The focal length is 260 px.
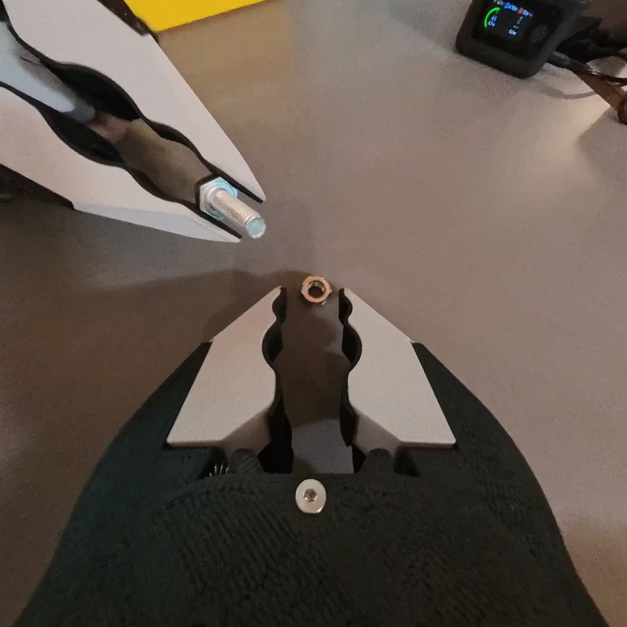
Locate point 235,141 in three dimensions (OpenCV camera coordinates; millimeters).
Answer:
(-56, -124, 190)

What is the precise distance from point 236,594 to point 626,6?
1.649ft

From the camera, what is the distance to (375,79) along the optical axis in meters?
0.217

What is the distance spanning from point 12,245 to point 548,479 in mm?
324

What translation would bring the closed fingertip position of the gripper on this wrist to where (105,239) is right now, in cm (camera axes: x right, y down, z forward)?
(-12.6, -3.2, 0.7)

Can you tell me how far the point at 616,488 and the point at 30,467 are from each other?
0.288 meters

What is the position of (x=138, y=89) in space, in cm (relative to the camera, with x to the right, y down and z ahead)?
(-6.4, -8.2, 9.6)

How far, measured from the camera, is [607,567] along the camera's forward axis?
0.407 ft

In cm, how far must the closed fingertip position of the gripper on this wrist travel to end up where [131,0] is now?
25.9

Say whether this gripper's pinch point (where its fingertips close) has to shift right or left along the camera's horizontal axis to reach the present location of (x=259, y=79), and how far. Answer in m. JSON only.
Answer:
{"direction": "left", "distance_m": 0.043}

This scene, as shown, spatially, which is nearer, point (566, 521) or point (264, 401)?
point (264, 401)

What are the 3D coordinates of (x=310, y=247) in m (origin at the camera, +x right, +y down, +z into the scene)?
(-0.002, -0.042, 0.167)

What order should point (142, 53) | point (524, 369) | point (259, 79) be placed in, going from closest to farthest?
point (142, 53), point (524, 369), point (259, 79)

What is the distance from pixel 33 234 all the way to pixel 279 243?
0.483 ft

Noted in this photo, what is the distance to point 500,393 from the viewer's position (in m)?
0.146

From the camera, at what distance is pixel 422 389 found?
0.077m

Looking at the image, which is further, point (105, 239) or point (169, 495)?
point (105, 239)

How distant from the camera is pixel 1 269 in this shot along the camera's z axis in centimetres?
15.1

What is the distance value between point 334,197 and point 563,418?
0.187 metres

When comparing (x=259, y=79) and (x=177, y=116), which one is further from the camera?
(x=259, y=79)

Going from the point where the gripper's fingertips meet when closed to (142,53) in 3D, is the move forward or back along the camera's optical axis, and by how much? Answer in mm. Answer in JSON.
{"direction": "back", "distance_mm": 60}

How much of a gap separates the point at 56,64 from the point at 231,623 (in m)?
0.159

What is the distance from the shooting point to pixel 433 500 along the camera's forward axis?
0.049 metres

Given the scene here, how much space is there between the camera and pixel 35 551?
0.114 m

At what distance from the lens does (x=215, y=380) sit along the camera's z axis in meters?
0.080

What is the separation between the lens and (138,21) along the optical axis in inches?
3.61

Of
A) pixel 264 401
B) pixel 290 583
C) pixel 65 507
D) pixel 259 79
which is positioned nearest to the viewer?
pixel 290 583
